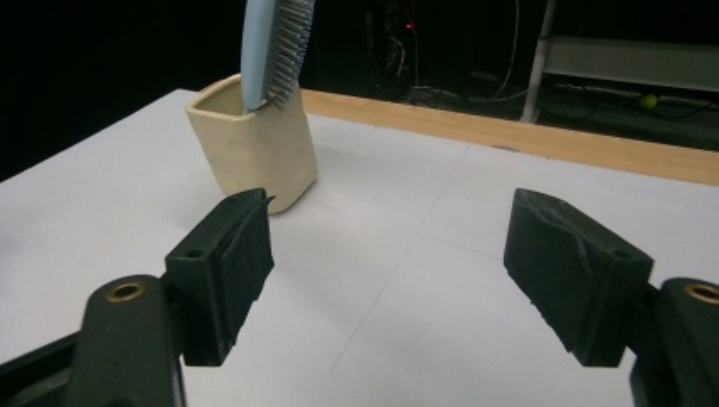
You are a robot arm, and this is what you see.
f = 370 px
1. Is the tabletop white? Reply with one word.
Yes
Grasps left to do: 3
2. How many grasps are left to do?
3 grasps
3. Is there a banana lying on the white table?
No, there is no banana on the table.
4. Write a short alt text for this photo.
A blue hairbrush stands in a cream-coloured holder on a white table, seen between two dark gripper fingers.
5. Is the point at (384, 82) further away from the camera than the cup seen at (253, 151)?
Yes
